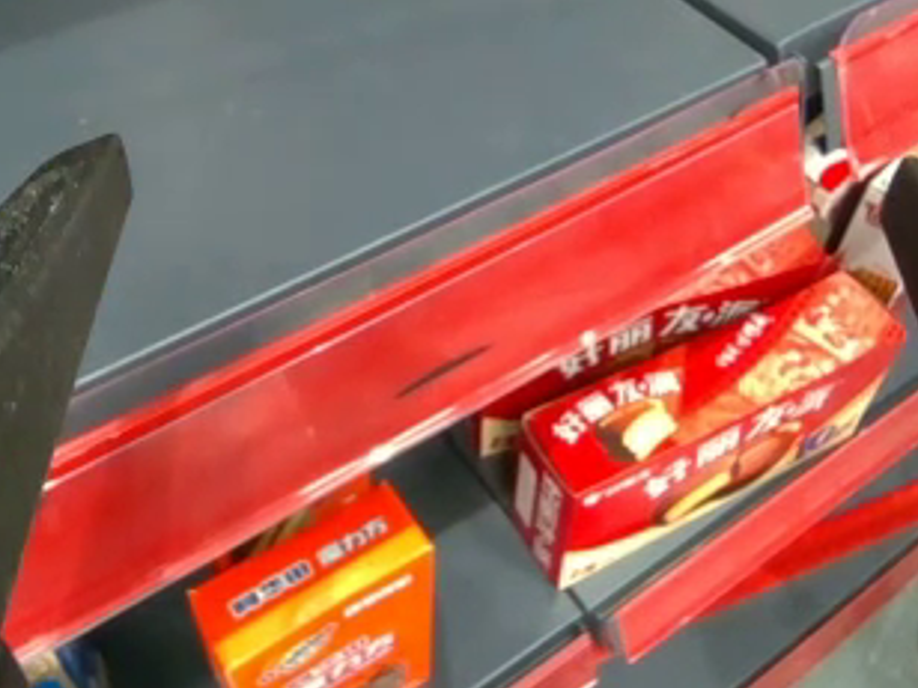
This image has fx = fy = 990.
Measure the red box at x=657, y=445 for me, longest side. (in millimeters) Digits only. 252
